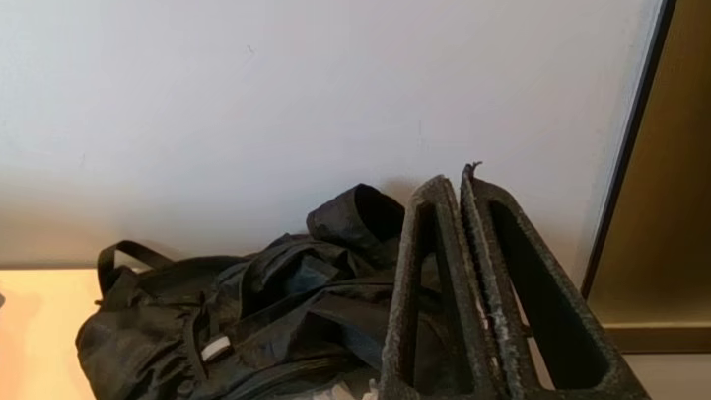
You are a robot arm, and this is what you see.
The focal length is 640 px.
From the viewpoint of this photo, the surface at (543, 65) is 615 millimeters away.
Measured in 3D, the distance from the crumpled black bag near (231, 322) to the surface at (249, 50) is 285 millimeters.
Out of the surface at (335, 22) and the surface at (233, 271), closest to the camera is the surface at (335, 22).
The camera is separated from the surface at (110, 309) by 707 millimeters.
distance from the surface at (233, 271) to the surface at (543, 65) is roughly 412 millimeters
